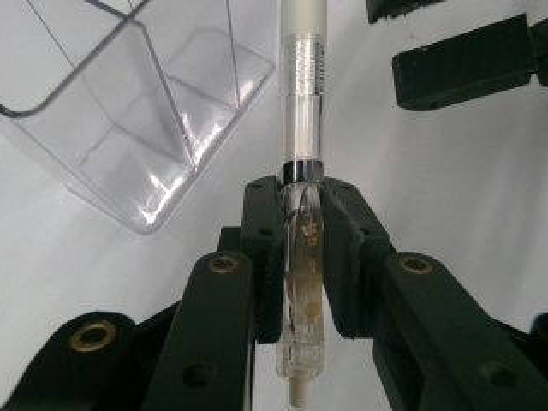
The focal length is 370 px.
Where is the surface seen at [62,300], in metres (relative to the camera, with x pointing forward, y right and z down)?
(0.173, -0.100, 0.045)

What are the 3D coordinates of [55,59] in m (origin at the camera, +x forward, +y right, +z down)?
(0.222, -0.132, -0.088)

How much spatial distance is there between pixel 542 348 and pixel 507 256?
14.4 centimetres

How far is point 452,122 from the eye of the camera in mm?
211

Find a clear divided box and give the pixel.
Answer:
(81,154)

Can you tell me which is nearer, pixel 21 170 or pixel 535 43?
pixel 535 43

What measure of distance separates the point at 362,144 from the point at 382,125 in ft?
0.058

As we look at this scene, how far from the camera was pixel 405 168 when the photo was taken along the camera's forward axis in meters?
0.200

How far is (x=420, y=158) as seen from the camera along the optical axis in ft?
0.665

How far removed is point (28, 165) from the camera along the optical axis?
19.8cm

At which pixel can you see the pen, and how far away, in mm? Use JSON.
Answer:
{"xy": [303, 84], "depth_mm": 116}

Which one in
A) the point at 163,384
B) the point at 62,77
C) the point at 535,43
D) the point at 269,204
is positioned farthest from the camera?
the point at 62,77

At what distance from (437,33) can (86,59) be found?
21.8 cm

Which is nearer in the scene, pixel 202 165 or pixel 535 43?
pixel 535 43

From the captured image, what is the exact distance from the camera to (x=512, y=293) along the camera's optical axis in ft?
0.584

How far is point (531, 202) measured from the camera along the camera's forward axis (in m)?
0.195

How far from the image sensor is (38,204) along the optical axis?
19.0cm

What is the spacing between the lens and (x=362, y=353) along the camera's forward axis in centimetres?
16.7

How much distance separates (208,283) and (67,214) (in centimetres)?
15.1
